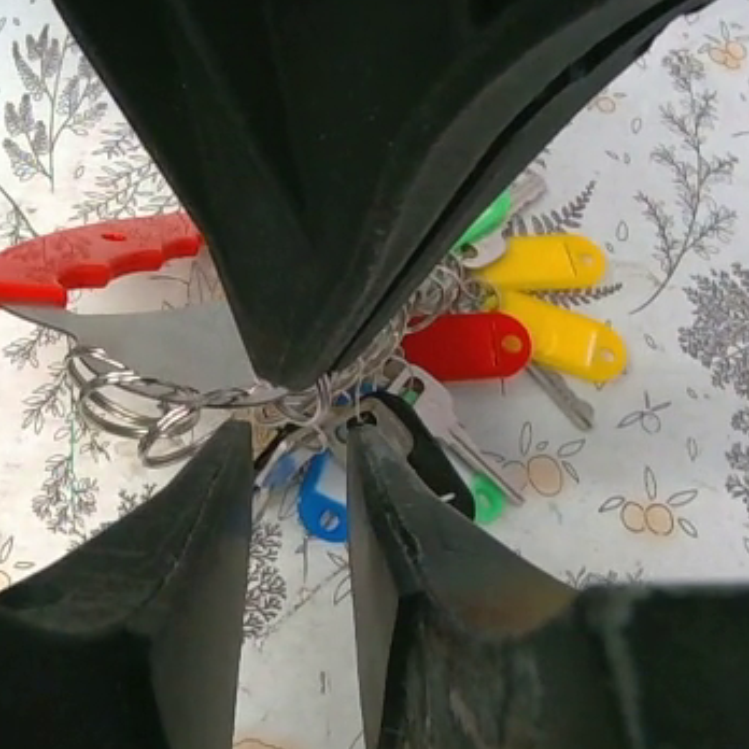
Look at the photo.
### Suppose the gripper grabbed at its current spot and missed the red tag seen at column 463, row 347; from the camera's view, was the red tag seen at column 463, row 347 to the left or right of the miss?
right

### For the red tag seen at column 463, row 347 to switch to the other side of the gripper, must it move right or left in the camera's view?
left

